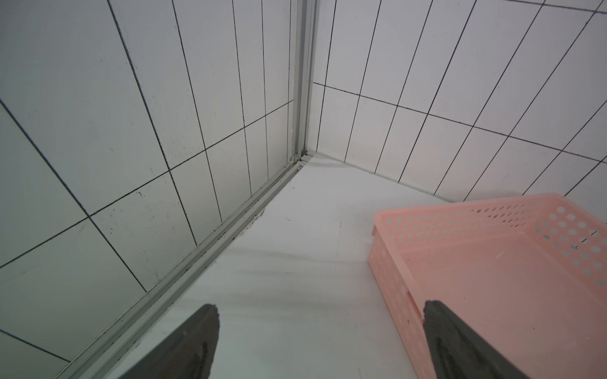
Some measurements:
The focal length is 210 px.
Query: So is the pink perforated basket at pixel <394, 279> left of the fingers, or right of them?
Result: Going by the photo, right.
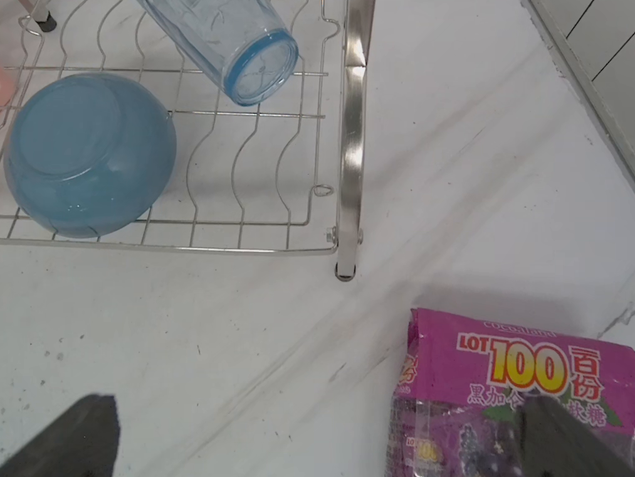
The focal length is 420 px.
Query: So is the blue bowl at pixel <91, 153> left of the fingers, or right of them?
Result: Going by the photo, left.
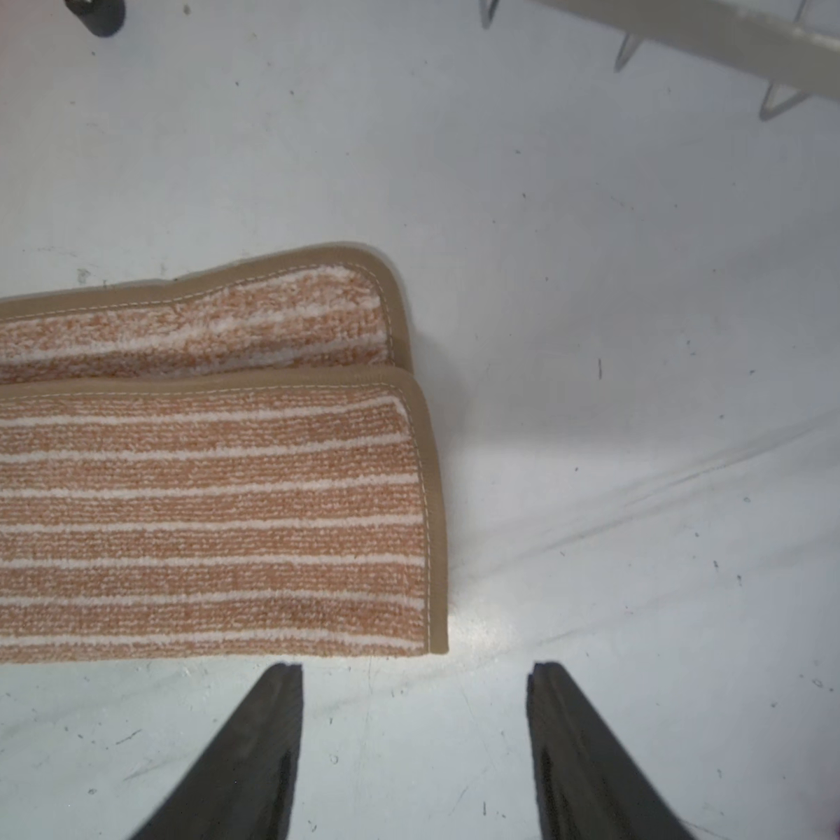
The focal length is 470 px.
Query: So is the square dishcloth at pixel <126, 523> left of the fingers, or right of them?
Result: Going by the photo, left.
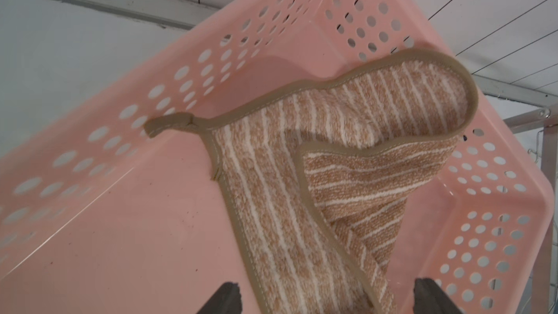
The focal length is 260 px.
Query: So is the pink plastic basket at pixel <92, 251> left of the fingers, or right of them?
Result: Going by the photo, left.
